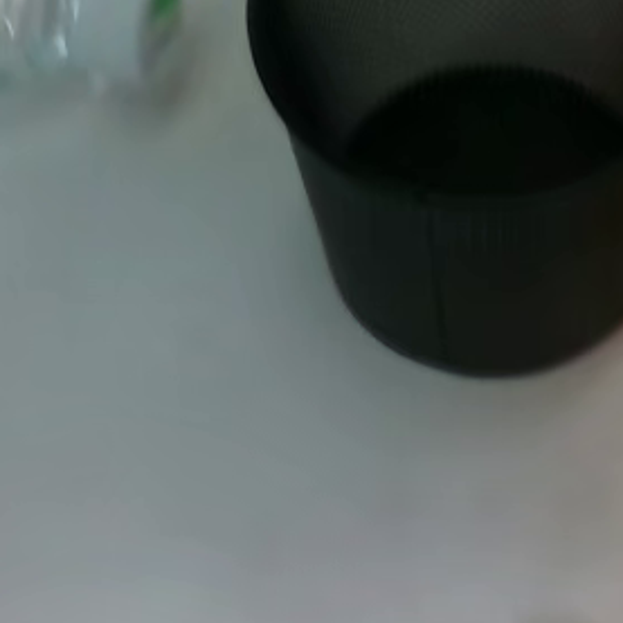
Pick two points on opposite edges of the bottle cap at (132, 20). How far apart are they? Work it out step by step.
Real size ≈ 2.6 cm
Edge pixels: (76, 12), (180, 27)
Apparent size = √((180 − 76)² + (27 − 12)²) = 105 px
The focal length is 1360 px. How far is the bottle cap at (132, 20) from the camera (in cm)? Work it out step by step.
Depth = focal length × real size / apparent size = 1360 × 2.6 / 105 = 33.7 cm
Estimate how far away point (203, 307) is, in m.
0.330
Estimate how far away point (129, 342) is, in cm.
33.0
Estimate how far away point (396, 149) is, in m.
0.332
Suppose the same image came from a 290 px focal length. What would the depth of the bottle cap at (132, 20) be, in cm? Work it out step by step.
Depth = focal length × real size / apparent size = 290 × 2.6 / 105 = 7.2 cm
